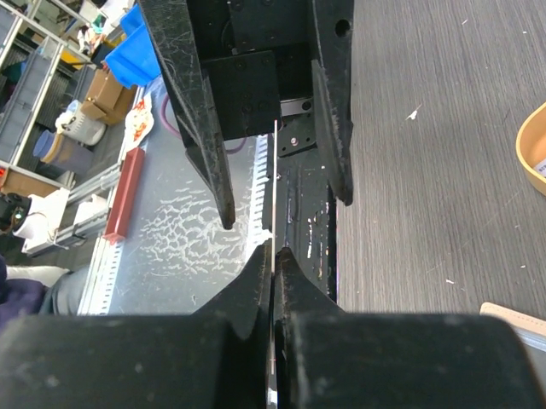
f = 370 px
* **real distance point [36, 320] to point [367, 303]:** 36.1 cm
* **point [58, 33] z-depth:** 386.5 cm
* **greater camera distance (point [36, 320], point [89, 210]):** point [89, 210]
